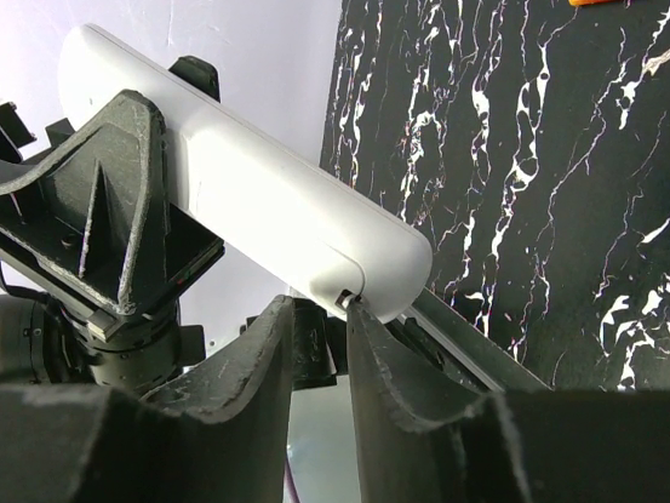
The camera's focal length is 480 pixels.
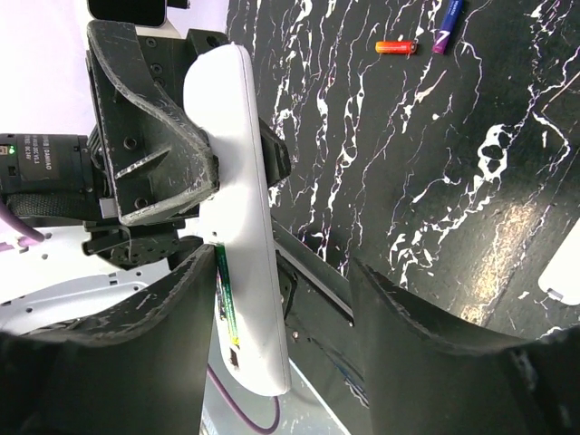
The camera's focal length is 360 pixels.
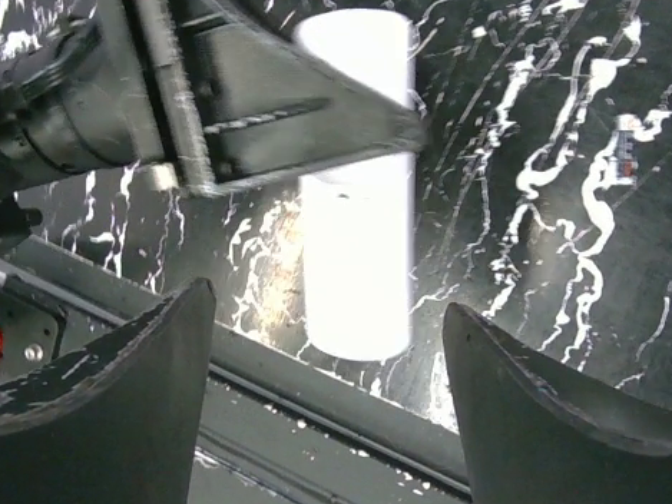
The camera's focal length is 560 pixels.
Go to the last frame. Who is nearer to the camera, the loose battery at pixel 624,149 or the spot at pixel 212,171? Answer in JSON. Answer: {"estimate": "spot at pixel 212,171"}
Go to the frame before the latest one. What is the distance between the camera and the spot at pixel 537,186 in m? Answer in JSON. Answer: {"estimate_m": 0.253}
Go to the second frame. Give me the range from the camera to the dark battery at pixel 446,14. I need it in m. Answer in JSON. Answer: {"estimate_m": 0.295}
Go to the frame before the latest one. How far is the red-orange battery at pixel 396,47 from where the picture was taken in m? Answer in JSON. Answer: {"estimate_m": 0.334}
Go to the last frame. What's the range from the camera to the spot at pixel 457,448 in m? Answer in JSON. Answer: {"estimate_m": 0.393}
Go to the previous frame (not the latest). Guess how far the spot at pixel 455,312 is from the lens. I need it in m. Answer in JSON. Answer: {"estimate_m": 0.308}
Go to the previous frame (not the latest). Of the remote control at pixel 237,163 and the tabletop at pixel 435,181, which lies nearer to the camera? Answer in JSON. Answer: {"estimate": "remote control"}
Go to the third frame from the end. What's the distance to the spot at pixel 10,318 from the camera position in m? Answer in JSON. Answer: {"estimate_m": 0.240}
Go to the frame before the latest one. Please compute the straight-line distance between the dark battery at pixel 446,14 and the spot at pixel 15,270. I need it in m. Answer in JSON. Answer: {"estimate_m": 0.421}
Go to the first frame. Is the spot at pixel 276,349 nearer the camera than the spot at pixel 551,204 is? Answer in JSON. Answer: {"estimate": true}
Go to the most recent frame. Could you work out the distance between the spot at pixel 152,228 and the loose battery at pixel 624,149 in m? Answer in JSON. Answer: {"estimate_m": 0.338}
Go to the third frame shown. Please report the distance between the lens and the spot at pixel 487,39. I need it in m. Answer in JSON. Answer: {"estimate_m": 0.360}
